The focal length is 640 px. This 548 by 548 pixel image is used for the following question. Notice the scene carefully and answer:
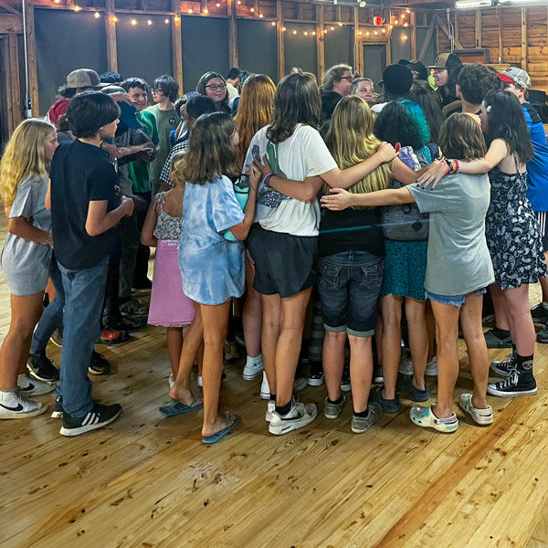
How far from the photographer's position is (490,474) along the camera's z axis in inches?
99.0

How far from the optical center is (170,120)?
16.6ft

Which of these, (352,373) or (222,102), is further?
(222,102)

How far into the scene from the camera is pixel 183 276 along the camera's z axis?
109 inches

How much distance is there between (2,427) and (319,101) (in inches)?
80.9

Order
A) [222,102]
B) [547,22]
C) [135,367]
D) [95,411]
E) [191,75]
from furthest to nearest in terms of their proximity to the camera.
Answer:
[547,22] → [191,75] → [222,102] → [135,367] → [95,411]

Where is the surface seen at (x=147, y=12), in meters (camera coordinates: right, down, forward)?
(-1.92, -3.96, 9.65)

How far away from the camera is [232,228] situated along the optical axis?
8.69ft

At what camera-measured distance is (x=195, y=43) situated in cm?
1032

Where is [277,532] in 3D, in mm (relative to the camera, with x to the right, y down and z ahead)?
(11, 894, 2199)

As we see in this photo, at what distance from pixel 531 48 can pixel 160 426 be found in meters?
12.9

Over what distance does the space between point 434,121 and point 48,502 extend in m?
2.43

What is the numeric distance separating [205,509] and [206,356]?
674 millimetres

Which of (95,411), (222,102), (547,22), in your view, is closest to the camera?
(95,411)

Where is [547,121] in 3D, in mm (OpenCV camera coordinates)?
(2143, -1198, 4988)

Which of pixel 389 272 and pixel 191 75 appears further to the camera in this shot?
pixel 191 75

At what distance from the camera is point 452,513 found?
228 cm

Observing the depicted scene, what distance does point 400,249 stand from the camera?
2834mm

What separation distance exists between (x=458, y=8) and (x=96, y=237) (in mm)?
13084

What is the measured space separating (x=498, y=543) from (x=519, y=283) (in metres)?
1.39

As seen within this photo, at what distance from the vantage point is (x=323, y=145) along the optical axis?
8.43 feet

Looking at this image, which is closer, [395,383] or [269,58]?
[395,383]

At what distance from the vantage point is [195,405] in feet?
10.2
